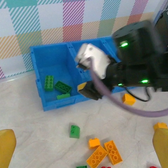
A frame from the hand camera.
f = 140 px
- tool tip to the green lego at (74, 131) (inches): 13.9
